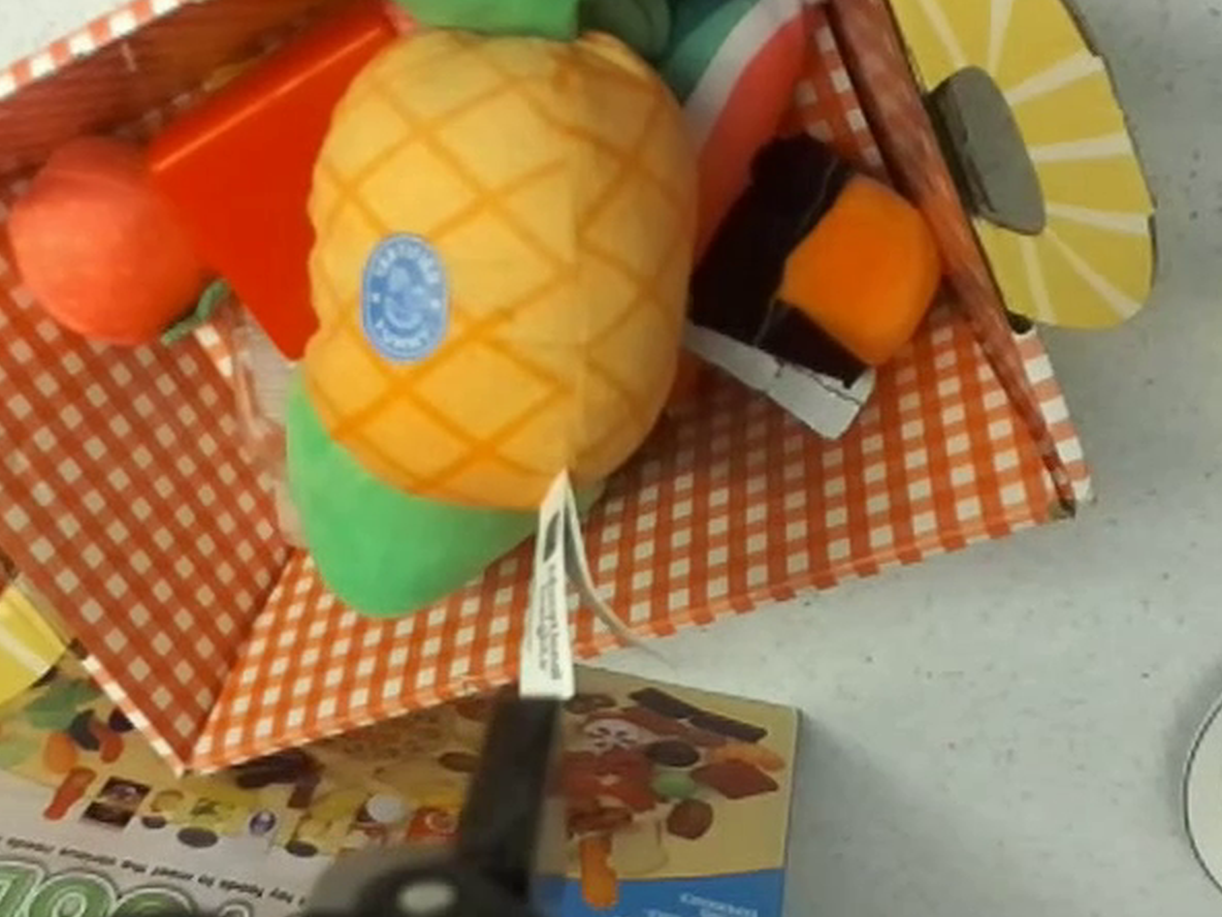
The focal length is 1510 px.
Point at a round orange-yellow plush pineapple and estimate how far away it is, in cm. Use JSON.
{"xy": [508, 170], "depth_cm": 28.3}
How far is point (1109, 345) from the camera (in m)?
0.422
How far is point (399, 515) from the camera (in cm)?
32.5
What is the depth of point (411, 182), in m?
0.287
